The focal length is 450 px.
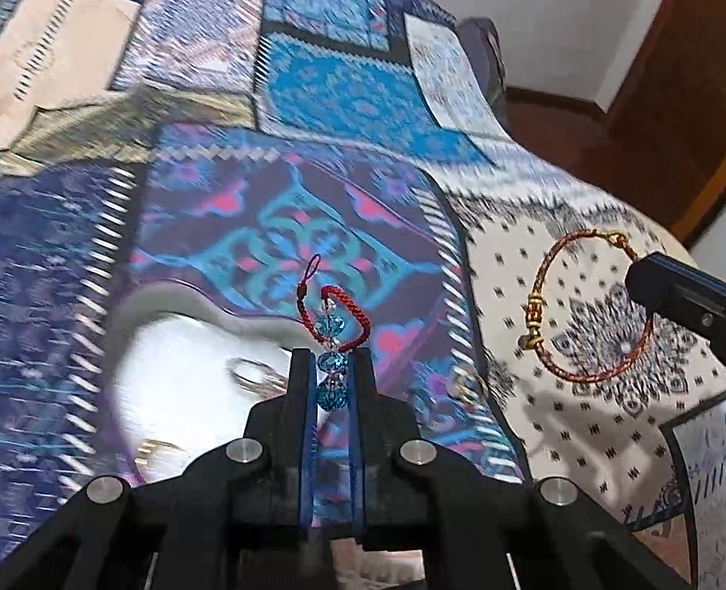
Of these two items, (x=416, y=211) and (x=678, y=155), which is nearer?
(x=416, y=211)

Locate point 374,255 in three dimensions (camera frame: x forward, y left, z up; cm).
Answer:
(25.9, -0.7, 2.3)

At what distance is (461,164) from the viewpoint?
17.95 inches

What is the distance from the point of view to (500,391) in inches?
10.20

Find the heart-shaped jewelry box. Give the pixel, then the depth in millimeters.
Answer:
(178,365), 180 millimeters

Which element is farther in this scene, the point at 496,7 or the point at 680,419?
the point at 496,7

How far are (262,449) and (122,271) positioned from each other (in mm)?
168

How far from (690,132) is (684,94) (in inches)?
6.71

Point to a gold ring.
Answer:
(160, 450)

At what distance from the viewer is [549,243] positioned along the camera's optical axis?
0.322m

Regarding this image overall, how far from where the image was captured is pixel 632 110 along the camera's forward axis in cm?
170.5

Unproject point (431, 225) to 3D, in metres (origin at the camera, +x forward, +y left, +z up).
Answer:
(0.289, -0.045, 0.045)

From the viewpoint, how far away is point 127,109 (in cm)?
32.8

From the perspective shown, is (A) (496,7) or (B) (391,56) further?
(A) (496,7)

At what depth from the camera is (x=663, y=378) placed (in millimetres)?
245

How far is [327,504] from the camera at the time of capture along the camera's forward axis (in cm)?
18.4

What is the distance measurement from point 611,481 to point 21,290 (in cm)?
34.3

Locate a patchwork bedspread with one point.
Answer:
[259,107]

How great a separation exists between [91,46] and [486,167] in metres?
0.477

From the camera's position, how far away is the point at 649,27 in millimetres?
1489
